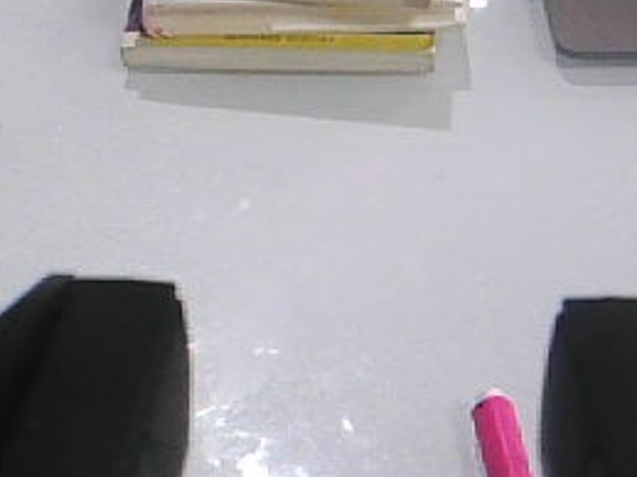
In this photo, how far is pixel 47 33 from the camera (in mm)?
613

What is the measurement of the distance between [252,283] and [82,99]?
0.14 m

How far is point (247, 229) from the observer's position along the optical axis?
52.1 cm

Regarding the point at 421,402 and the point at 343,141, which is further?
the point at 343,141

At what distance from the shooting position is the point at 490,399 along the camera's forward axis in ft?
1.45

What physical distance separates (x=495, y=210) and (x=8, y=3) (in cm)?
28.3

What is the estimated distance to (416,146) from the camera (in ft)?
1.81

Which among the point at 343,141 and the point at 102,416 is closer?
the point at 102,416

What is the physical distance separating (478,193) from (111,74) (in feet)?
0.63

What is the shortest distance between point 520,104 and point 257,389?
199 mm

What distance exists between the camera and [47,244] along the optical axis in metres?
0.52

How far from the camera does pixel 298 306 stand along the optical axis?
49.3cm

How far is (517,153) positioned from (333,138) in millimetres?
85

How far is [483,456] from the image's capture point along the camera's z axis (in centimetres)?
43.8

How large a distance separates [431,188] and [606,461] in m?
0.45

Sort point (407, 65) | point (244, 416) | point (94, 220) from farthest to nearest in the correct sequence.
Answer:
point (407, 65) > point (94, 220) > point (244, 416)

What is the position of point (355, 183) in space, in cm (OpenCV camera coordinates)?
(1.6, -2.5, 53.8)

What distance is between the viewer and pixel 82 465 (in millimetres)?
91

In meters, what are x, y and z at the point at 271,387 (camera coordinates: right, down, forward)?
(-0.017, 0.055, 0.468)

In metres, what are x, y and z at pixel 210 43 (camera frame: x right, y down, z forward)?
(-0.053, -0.095, 0.583)

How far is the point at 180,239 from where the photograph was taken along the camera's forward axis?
0.52m

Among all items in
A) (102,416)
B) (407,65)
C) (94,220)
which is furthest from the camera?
(407,65)
